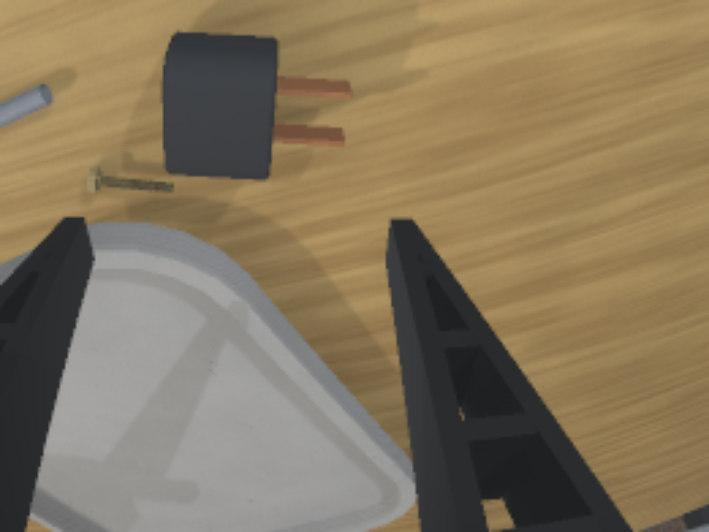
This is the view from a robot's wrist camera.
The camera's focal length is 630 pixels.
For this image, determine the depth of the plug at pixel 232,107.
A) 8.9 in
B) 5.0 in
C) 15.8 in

B) 5.0 in

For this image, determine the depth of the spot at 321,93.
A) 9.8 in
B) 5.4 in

B) 5.4 in

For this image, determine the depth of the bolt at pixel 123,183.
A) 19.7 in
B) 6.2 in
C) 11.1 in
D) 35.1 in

B) 6.2 in

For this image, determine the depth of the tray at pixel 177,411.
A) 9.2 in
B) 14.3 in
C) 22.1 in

A) 9.2 in

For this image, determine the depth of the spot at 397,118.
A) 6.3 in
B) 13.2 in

A) 6.3 in

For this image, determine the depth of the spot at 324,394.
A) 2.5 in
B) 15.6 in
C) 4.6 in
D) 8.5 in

D) 8.5 in

